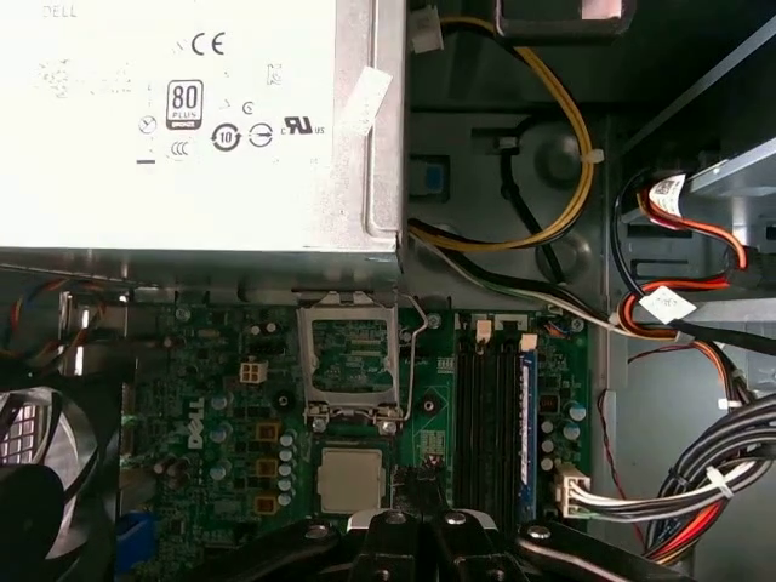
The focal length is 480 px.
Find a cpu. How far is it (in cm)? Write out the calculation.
Position in the image: (352, 479)
Edge pixels: (318, 480), (382, 480)
Apparent size = 382 - 318 = 64 px
Physical size ≈ 3.2 cm
Distance from the camera = focal length × physical size / apparent size = 480 × 3.2 / 64 = 24.0 cm
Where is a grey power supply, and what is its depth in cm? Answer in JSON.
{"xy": [182, 121], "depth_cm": 11.2}
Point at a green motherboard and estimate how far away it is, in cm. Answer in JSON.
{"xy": [220, 414], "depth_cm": 25.1}
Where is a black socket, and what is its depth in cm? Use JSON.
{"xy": [283, 399], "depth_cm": 24.8}
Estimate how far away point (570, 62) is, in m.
0.207
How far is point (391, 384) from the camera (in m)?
0.246
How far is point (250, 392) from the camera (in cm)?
25.0
